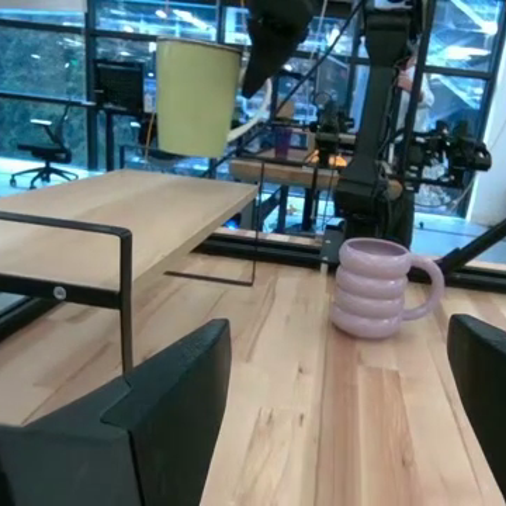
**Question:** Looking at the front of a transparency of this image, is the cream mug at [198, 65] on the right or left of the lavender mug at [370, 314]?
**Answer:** Left

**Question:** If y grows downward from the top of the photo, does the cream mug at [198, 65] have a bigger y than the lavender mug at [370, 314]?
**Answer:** No

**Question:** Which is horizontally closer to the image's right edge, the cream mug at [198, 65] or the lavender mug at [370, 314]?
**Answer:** The lavender mug

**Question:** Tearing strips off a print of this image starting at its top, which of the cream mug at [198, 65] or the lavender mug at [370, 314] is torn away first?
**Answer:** The cream mug

